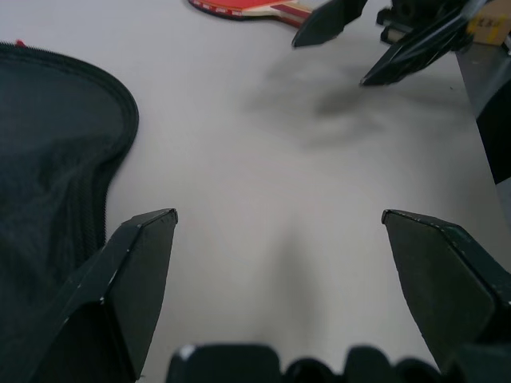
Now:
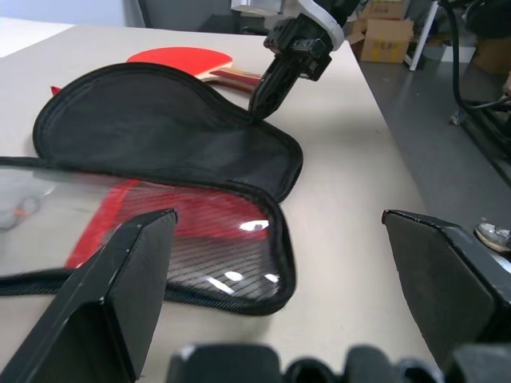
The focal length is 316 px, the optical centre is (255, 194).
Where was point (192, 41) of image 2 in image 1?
out of view
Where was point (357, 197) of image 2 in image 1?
[408, 149]
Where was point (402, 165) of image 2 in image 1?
[473, 125]
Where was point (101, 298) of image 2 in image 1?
on the gripper
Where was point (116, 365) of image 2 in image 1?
on the gripper
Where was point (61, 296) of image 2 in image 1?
on the gripper
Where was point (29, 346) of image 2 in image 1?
on the gripper
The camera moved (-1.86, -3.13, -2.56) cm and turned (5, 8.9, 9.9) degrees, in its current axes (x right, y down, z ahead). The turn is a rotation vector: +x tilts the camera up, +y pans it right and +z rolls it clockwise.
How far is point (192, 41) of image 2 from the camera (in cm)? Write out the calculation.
Same point in image 1: out of view, so can't triangulate
Estimated depth ~ 63.6 cm
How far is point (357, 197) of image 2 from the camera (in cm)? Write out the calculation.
Same point in image 1: (408, 149)
Lens distortion: small
With the camera's turn undone = (408, 149) rotated by (-5, -8.9, -9.9) degrees = (343, 159)
Parallax in y = 159 - 197 = -38 px
Pixels from centre = 159 - 194 = -35 px
Depth = (focal length * move down - pixels from centre * move ahead) / parallax = (316 * (-3.13) - (-35) * (-2.56)) / (-38) = (-989.08 - 89.6) / (-38) = -1078.68 / (-38) = 28.4 cm
